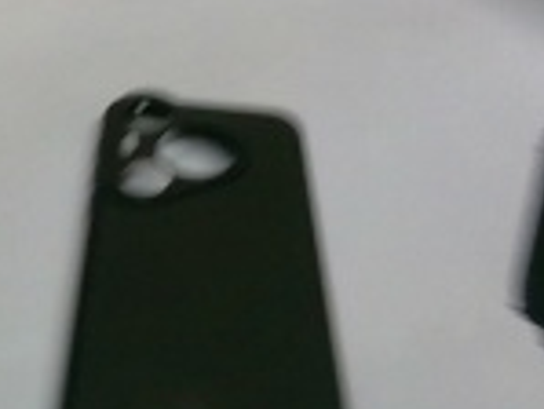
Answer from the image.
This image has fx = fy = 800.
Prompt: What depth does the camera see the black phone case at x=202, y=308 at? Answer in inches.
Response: around 9.5 inches

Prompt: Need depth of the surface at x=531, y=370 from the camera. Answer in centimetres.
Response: around 26.3 centimetres

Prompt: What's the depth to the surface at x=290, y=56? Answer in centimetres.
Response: around 36.8 centimetres

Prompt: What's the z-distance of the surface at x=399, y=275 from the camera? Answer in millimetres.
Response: around 281 millimetres

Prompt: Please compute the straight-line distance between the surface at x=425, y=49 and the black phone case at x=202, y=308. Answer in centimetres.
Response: around 20.5 centimetres

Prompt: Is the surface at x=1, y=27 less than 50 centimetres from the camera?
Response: yes

